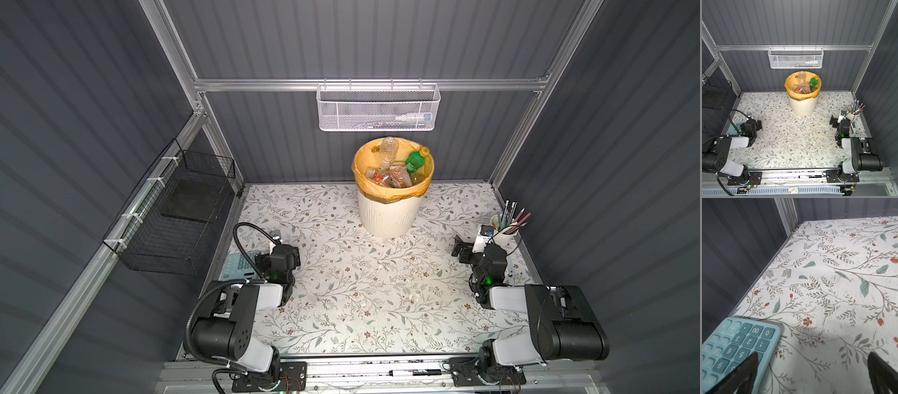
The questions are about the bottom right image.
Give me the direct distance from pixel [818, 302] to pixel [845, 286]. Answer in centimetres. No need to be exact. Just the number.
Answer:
6
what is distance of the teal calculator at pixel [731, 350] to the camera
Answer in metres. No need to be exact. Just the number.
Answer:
0.17
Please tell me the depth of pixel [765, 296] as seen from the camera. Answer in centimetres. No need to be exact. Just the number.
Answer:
24
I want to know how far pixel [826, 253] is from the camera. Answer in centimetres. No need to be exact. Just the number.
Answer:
26
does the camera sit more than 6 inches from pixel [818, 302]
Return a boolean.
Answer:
true
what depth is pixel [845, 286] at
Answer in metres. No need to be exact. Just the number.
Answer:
0.19
